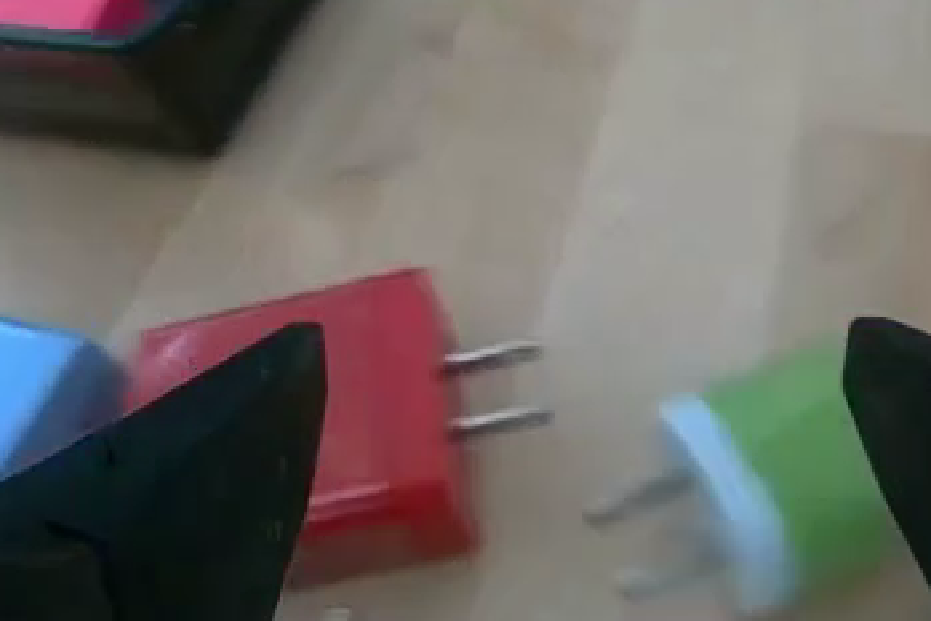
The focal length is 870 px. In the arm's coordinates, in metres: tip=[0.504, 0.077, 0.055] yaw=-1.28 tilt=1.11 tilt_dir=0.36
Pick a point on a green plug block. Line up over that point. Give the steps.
Green plug block: at (790, 483)
Going straight down, the gripper lands at: (607, 521)
Error right in the image ≈ 0.028 m
Error up in the image ≈ -0.004 m
Image right, in the arm's axes = (cos(yaw), sin(yaw)) = (cos(-1.28), sin(-1.28)) = (0.287, -0.958)
Image up, in the arm's axes = (-sin(yaw), cos(yaw)) = (0.958, 0.287)
Move = error right * image right + error up * image up = 0.028 * (0.287, -0.958) + (-0.004) * (0.958, 0.287) = (0.004, -0.028) m
New position = tip + move = (0.504, 0.077) + (0.004, -0.028) = (0.508, 0.049) m
Distance to move = sqrt(0.004^2 + (-0.028)^2) = 0.028 m
Lined up to begin with (within 0.02 m)? 0.028 >= 0.02, so no
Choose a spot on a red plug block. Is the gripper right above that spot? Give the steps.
Red plug block: at (390, 409)
Going straight down, the gripper lands at: (607, 521)
Error right in the image ≈ -0.033 m
Error up in the image ≈ 0.010 m
Image right, in the arm's axes = (cos(yaw), sin(yaw)) = (cos(-1.28), sin(-1.28)) = (0.287, -0.958)
Image up, in the arm's axes = (-sin(yaw), cos(yaw)) = (0.958, 0.287)
Move = error right * image right + error up * image up = -0.033 * (0.287, -0.958) + 0.010 * (0.958, 0.287) = (0.000, 0.034) m
New position = tip + move = (0.504, 0.077) + (0.000, 0.034) = (0.504, 0.111) m
Distance to move = sqrt(0.000^2 + 0.034^2) = 0.034 m
Lined up (within 0.02 m)? 0.034 >= 0.02, so no
